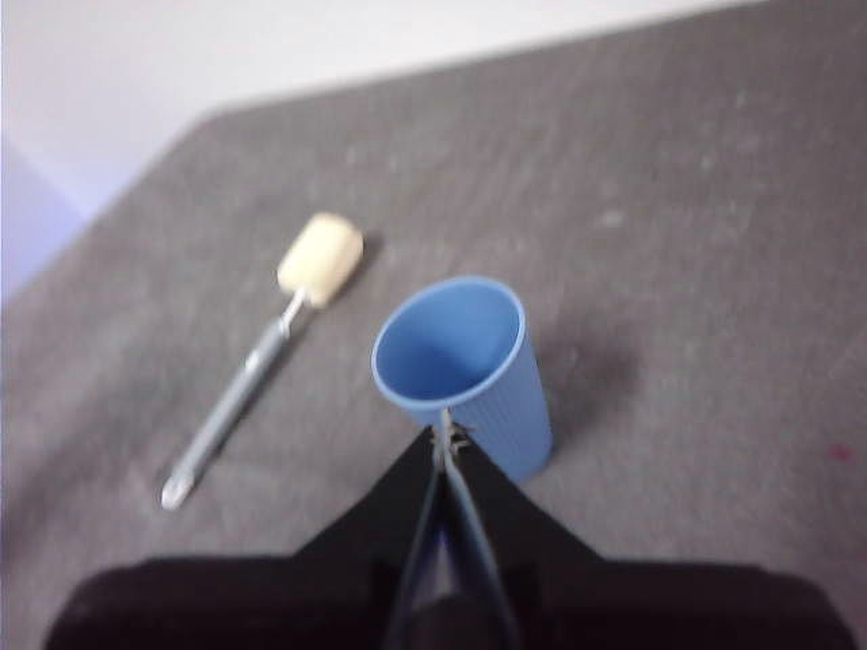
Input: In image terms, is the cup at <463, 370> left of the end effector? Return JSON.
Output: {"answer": false}
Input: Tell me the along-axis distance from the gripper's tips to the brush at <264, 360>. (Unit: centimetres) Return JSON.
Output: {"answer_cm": 34.9}
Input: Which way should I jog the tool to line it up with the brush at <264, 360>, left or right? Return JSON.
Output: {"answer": "left"}
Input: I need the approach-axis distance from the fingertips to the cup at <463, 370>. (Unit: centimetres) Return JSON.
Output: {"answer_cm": 22.4}
